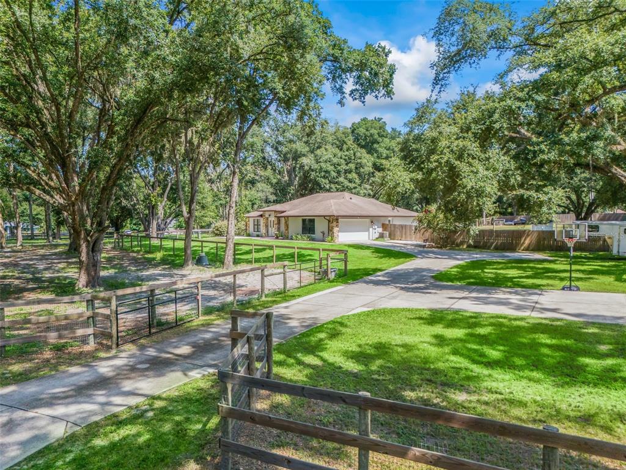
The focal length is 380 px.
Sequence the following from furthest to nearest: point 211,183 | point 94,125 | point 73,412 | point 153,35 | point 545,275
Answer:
point 211,183 → point 94,125 → point 545,275 → point 153,35 → point 73,412

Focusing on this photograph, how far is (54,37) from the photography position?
9133mm

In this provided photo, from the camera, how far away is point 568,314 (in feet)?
28.5

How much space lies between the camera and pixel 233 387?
383 cm

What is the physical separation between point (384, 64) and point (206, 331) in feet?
33.1

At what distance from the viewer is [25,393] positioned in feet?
15.6

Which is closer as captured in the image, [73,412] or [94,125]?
[73,412]

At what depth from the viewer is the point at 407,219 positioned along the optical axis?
1506 inches

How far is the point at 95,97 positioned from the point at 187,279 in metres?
11.2

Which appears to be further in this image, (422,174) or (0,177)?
(422,174)

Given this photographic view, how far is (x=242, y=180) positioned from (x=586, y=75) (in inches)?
1288

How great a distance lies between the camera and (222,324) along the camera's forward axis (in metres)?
7.99

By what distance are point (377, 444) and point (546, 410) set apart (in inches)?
109

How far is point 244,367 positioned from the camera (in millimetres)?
4246

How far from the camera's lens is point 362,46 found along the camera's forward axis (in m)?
13.0

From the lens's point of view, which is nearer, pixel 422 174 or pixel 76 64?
pixel 76 64

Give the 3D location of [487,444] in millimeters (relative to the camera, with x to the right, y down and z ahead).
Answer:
(1721, 2065, 3777)

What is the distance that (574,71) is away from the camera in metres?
11.2

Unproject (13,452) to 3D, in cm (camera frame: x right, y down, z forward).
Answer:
(-277, 200, 353)

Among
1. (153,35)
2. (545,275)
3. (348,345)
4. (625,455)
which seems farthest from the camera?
(545,275)

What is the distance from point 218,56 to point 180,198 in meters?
9.22

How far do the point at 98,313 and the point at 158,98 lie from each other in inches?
246

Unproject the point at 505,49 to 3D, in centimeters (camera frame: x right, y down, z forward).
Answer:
(720, -690, 1430)
